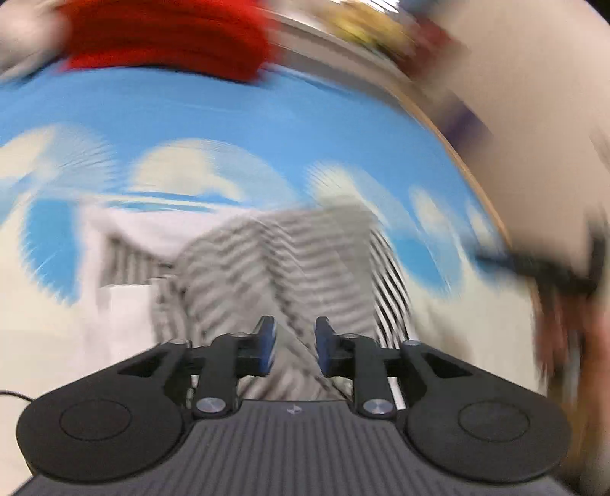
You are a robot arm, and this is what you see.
Which is the closer of the two, the spot at pixel [198, 207] or the spot at pixel [413, 110]?
[A] the spot at pixel [413, 110]
[B] the spot at pixel [198, 207]
B
If I'm looking through this camera, how far away is the spot at pixel [457, 210]?
[A] 1.290 m
[B] 0.735 m
B
Under 1 m from the camera, the spot at pixel [455, 270]?
[A] Yes
[B] No
A
the depth at the spot at pixel [436, 202]?
[A] 0.688 m
[B] 0.407 m
[C] 0.240 m
[D] 0.142 m
A
How far is the spot at pixel [195, 119] from me, looking through this camera?
[A] 0.817 m
[B] 0.444 m
B
How far does the camera sit from the spot at pixel [361, 128]?
[A] 0.733 m
[B] 1.576 m
[C] 0.159 m
[D] 0.341 m
A
